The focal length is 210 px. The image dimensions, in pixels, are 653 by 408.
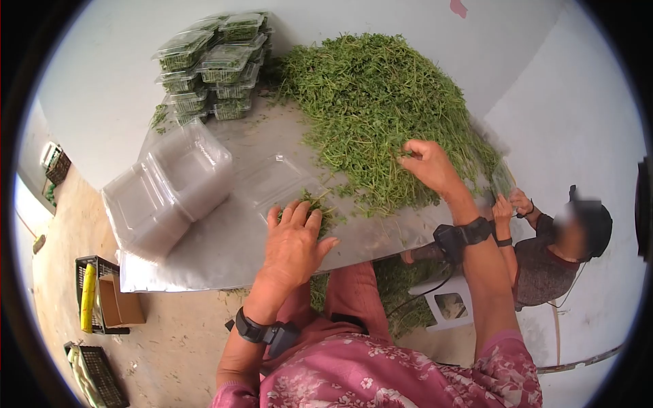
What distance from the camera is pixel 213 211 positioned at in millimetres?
371

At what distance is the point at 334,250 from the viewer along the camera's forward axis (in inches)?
15.74

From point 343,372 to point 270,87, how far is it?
0.759 m

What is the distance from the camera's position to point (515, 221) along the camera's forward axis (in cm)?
127.8

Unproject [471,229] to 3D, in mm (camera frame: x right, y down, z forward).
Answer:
(213, 30, 274)

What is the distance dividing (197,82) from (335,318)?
674mm

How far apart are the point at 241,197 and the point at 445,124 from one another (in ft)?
2.366

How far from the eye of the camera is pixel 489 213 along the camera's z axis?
597 mm

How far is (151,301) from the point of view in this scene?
32.42 inches

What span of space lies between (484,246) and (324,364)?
31.5 centimetres

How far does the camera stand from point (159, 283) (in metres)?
0.271

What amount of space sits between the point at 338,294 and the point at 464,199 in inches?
16.08

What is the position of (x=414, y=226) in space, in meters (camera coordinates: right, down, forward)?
(0.191, 0.039, 0.472)

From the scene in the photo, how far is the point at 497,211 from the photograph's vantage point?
1.876 feet

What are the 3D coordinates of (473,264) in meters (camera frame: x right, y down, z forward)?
(0.232, 0.090, 0.284)

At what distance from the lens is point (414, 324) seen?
1109mm

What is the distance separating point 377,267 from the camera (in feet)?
3.814

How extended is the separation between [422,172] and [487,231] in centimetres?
14.5
